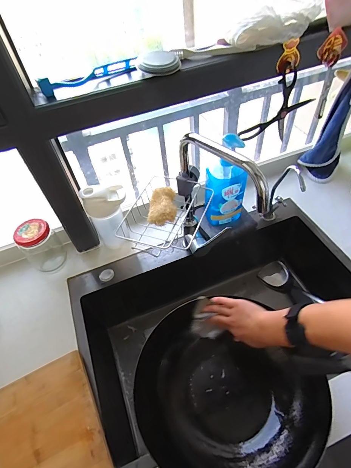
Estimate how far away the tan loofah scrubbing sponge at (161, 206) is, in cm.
57.1
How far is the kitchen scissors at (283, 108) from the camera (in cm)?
68.0
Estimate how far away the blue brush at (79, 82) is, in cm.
52.5
